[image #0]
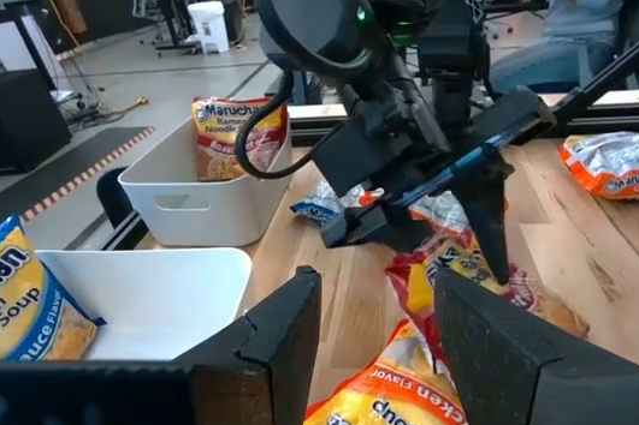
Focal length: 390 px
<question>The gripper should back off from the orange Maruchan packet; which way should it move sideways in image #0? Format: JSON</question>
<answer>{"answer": "left"}</answer>
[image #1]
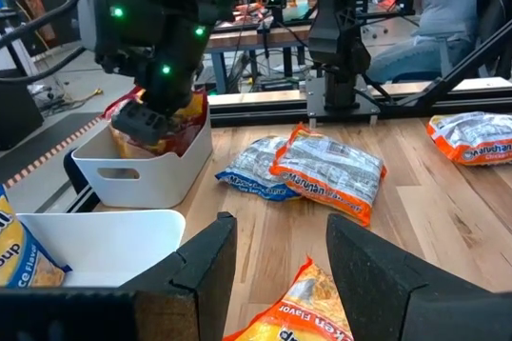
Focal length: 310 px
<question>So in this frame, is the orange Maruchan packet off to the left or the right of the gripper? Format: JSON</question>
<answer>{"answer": "right"}</answer>
